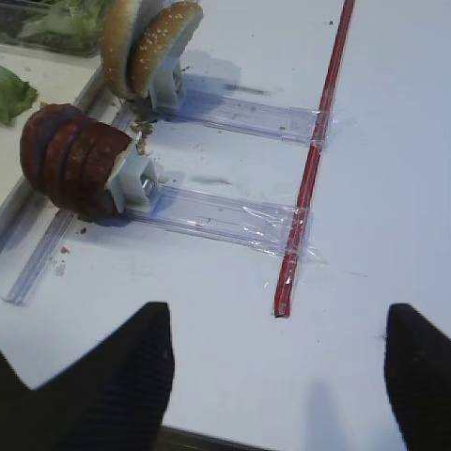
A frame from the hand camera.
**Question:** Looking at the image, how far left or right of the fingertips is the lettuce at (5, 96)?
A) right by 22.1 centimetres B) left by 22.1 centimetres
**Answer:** B

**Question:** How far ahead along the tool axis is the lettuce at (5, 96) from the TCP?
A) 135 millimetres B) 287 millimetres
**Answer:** B

